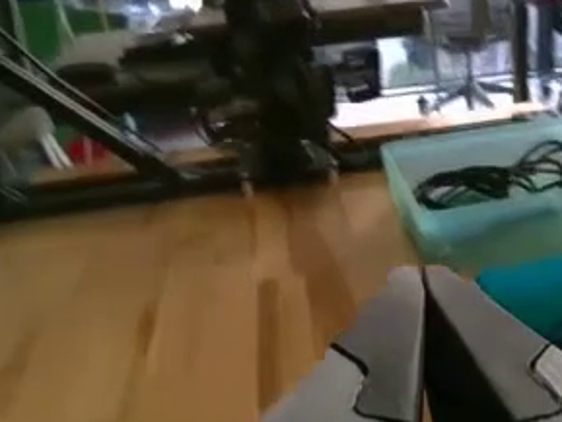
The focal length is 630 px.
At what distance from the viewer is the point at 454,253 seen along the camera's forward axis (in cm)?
55.4

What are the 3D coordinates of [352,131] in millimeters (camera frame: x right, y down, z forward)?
(109, -118, 924)

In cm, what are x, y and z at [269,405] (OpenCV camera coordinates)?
(-0.6, 13.7, 45.8)

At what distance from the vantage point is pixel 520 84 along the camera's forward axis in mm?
2838

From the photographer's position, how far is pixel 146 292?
61.9cm

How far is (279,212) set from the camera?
734mm

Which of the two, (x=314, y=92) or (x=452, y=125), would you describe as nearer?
(x=314, y=92)

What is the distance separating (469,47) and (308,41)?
9.833 feet

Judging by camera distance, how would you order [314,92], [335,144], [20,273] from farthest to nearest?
[335,144] → [20,273] → [314,92]

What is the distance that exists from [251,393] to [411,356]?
41.8 centimetres

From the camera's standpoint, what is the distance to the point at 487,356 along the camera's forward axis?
7.0 cm

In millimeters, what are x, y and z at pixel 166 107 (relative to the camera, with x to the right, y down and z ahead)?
(-198, -184, 1144)

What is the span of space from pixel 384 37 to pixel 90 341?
30.88 inches

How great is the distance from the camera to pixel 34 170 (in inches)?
37.11

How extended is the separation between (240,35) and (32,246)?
1.103ft

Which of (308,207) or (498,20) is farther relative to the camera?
(498,20)

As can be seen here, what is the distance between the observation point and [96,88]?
1.133 meters

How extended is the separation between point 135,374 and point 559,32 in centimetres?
328.8

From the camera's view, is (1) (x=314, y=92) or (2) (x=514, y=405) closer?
(2) (x=514, y=405)

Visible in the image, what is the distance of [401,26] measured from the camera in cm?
111.0

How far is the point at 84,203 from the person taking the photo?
817mm

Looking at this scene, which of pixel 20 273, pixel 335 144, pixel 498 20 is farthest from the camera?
pixel 498 20

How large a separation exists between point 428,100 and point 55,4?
205.9 cm
